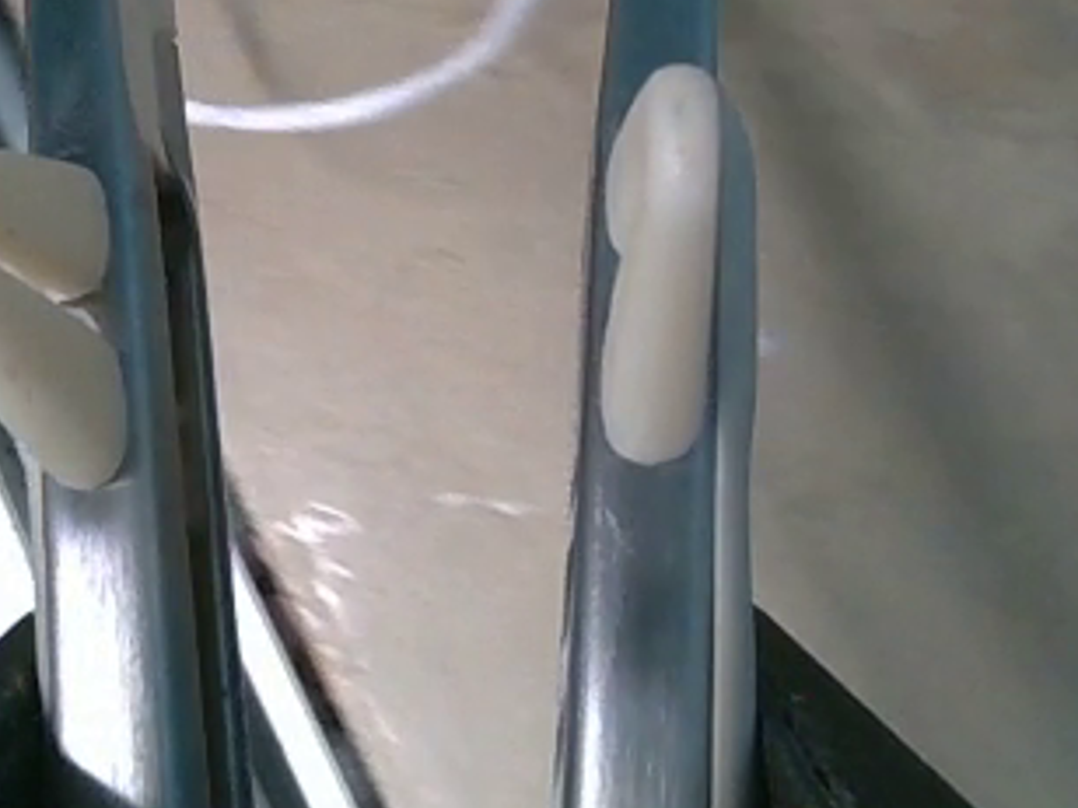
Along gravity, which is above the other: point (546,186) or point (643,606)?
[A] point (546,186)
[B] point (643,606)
[B]
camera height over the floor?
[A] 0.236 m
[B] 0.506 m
[A]
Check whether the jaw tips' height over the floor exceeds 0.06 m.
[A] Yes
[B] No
[A]
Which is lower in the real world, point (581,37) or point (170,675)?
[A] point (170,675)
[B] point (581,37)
[B]
